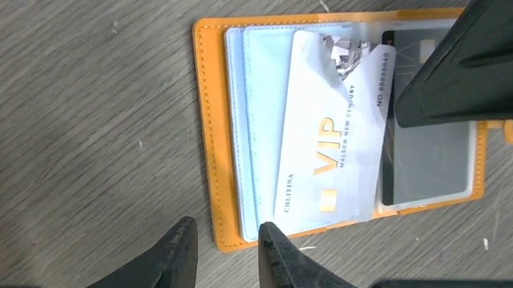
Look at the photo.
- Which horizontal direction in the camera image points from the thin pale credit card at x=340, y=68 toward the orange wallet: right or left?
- left
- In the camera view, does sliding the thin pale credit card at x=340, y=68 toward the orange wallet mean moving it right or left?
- left
